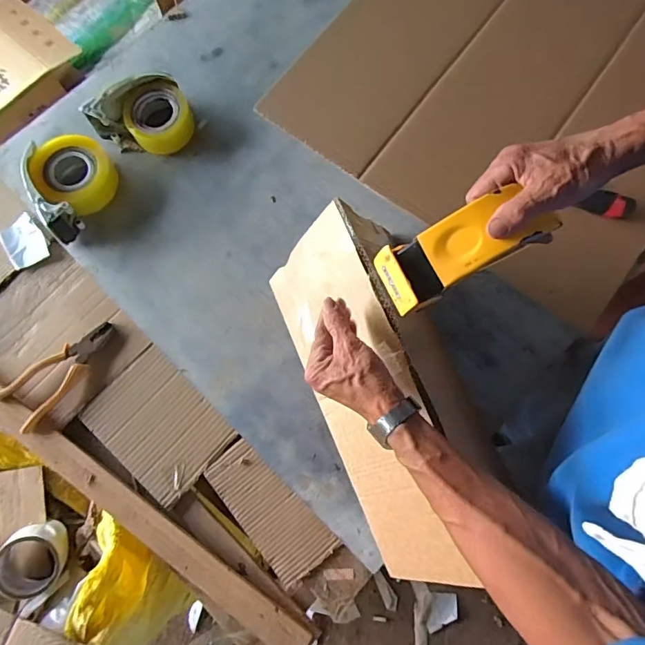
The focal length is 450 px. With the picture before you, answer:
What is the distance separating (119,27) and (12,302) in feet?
4.728

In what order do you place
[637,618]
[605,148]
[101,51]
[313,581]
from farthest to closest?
[101,51], [313,581], [605,148], [637,618]

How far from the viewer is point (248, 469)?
67.2 centimetres

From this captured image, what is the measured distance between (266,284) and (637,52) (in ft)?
3.018

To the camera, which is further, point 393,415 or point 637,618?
point 393,415

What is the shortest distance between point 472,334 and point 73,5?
1.859 meters

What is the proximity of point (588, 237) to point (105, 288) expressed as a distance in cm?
78.0

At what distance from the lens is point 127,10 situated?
5.555 ft

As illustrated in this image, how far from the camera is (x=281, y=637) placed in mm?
621

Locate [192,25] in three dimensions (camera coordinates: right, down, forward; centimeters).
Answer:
(-24.0, -54.7, 83.4)

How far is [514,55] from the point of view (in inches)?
35.72

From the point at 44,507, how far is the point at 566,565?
2.312ft

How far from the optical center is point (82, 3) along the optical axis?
164.9 cm

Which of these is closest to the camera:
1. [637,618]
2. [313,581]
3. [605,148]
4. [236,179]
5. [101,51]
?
[637,618]

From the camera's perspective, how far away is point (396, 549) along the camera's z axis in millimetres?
594

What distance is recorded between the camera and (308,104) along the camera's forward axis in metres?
1.012

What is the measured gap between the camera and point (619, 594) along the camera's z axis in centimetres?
32.4

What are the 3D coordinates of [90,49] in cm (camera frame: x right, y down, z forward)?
(-83.9, -98.9, 163.8)

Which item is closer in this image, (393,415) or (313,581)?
(393,415)

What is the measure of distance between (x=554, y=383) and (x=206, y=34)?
0.861 meters

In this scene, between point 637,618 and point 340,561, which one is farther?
point 340,561

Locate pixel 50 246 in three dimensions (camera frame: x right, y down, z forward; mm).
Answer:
(-442, -124, 733)

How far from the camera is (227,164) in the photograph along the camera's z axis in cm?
78.3
